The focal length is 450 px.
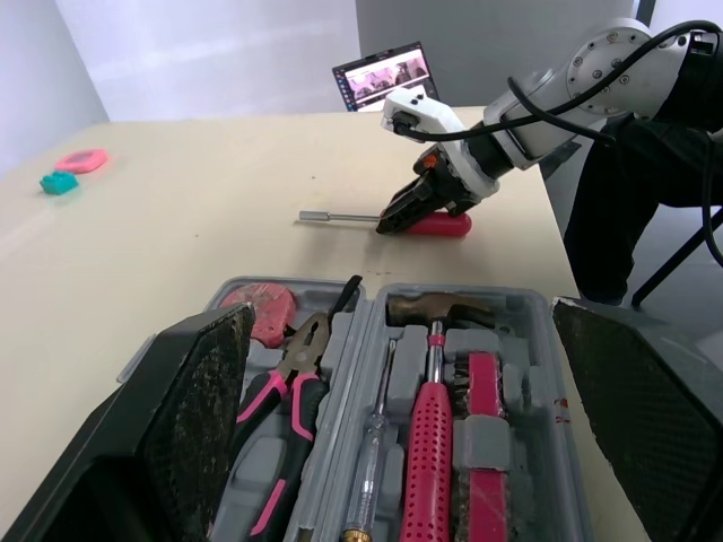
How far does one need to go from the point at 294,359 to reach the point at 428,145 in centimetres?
37.8

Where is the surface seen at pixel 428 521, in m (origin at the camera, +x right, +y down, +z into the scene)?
(0.028, 0.112, 0.197)

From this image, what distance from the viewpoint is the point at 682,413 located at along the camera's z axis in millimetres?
62

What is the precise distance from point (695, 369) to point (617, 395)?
0.02 meters

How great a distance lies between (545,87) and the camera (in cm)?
29.8

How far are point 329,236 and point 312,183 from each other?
122mm

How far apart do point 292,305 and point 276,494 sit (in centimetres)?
14.4

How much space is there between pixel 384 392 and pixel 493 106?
0.22m

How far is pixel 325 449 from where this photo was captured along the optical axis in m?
0.23

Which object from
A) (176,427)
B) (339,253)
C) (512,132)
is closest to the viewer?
(176,427)

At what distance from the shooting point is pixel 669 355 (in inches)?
2.65

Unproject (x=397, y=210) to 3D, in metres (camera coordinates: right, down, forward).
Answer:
(0.029, -0.055, 0.397)

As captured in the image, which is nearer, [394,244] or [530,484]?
[530,484]

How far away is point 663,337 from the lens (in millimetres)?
71

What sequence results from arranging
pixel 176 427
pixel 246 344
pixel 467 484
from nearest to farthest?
pixel 176 427 → pixel 246 344 → pixel 467 484

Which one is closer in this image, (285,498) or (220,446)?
(220,446)

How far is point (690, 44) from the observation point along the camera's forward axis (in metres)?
0.26

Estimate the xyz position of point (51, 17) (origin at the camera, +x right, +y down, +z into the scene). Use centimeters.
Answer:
(-58.5, -47.6, 81.2)

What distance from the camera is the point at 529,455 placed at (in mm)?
226

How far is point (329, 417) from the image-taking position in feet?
0.81

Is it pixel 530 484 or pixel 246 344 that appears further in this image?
pixel 530 484

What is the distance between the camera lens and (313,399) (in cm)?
26.0

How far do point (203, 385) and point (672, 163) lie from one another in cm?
112.0
